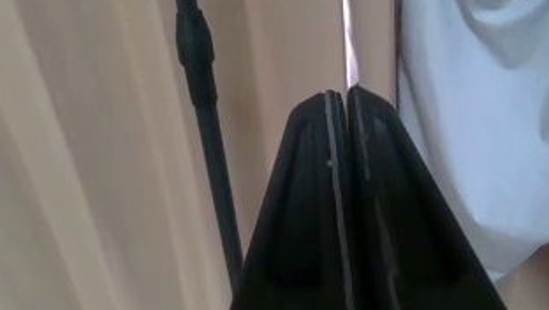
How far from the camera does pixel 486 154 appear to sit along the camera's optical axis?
2.301 ft

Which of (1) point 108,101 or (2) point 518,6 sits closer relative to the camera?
(2) point 518,6

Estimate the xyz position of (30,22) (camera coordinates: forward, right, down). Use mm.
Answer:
(755, -316, -174)

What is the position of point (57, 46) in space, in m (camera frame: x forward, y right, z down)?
(0.781, -0.291, -0.146)

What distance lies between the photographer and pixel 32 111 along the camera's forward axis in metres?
0.841

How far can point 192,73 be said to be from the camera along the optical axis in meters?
0.580

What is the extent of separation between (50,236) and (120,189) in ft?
0.596

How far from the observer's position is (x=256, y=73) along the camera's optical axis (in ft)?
2.739

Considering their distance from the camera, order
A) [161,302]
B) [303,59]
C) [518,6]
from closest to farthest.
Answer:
[518,6] → [303,59] → [161,302]

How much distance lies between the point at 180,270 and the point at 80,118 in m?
0.361

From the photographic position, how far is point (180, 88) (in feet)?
2.589

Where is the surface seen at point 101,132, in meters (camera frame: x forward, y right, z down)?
(0.870, -0.258, -0.034)

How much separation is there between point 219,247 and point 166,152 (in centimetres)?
19.2

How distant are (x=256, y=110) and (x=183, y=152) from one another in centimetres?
12.4

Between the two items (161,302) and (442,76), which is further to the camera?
(161,302)

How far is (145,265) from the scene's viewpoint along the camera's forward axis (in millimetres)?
1039

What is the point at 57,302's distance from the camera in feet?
3.633

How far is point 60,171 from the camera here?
0.902 meters

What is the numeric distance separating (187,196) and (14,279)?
15.46 inches

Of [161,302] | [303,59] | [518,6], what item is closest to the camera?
[518,6]

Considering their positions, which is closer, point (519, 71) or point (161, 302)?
point (519, 71)

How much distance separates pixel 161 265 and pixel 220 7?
0.503 meters

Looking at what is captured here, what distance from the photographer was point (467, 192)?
72.6 cm
